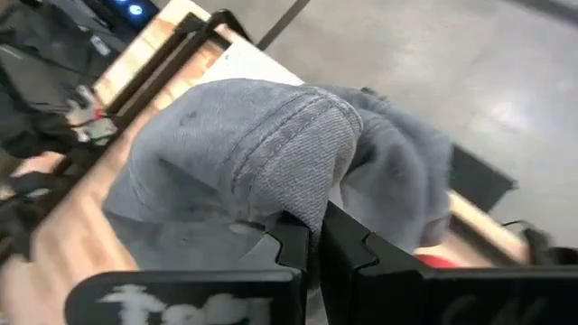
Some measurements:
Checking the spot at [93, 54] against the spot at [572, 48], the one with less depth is the spot at [572, 48].
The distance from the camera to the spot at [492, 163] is 112.8 centimeters.
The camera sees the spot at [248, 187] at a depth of 9.9 centimeters.
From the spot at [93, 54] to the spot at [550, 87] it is 235.9 centimeters.
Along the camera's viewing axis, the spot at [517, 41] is 123.6 centimeters out.
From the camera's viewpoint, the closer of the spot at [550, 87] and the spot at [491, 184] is the spot at [491, 184].
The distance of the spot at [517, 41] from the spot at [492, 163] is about 55.9 centimeters.
